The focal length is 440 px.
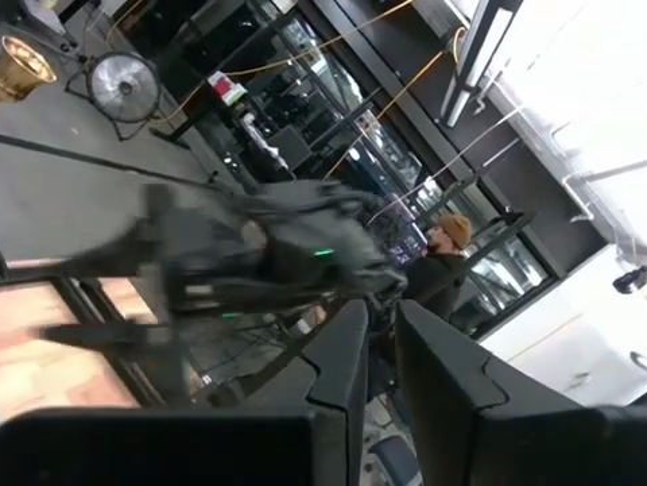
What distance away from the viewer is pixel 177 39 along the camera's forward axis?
4420mm

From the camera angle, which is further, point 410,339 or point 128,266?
point 128,266

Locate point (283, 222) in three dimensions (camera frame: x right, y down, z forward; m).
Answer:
(-0.029, -0.015, 0.326)

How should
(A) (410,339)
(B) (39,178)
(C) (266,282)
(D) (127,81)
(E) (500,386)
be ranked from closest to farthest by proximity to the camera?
(E) (500,386)
(A) (410,339)
(C) (266,282)
(B) (39,178)
(D) (127,81)

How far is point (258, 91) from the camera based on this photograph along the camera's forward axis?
14.122 ft

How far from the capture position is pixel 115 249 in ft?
1.196

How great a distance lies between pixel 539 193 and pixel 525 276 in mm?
804

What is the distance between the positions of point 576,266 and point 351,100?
2661 mm

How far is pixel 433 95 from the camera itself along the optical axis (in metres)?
4.204

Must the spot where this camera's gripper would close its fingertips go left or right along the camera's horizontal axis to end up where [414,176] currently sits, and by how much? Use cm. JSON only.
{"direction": "right", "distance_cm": 85.6}

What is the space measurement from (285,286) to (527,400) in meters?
0.301

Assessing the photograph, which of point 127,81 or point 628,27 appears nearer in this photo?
point 628,27

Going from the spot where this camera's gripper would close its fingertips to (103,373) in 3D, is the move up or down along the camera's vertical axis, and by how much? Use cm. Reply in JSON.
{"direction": "down", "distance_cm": 18.9}

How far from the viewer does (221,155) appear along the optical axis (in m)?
4.496

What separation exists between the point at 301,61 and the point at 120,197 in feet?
7.299

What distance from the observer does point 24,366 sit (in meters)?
0.608

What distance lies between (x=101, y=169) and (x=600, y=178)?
4.088m

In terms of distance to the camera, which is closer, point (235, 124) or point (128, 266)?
point (128, 266)

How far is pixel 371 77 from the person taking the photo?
13.923 ft

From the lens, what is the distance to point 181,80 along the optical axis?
173.19 inches

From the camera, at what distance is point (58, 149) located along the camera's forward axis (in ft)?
9.435

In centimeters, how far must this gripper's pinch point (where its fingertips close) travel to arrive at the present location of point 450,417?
4.2

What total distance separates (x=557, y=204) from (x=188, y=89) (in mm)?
3760

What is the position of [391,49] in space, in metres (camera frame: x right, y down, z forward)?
(0.671, -1.898, 4.252)

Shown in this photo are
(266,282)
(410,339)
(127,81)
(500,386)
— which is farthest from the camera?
(127,81)

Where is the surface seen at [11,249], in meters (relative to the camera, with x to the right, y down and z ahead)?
(-1.378, 0.027, 1.979)

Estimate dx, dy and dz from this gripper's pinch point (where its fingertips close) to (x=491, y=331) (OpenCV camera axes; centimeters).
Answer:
(152.8, 79.1, 381.1)
